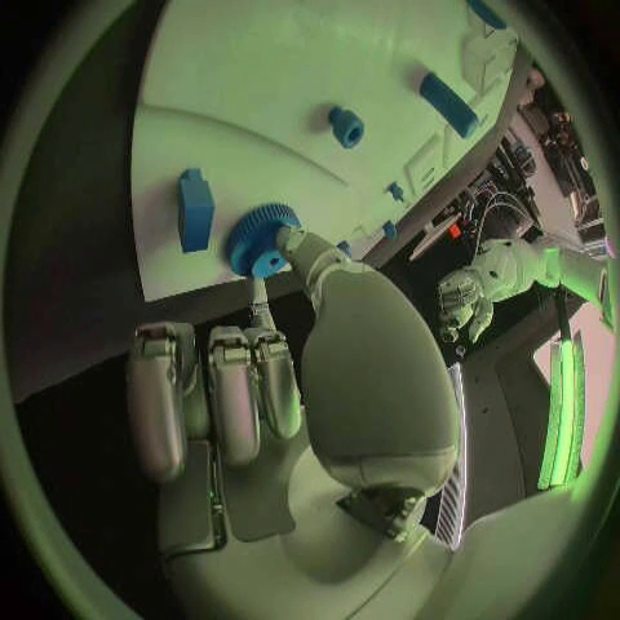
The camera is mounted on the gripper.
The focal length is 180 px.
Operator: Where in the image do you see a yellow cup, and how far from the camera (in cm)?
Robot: Not in the image
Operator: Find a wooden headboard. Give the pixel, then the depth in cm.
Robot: Wooden headboard not visible
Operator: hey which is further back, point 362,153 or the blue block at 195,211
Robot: point 362,153
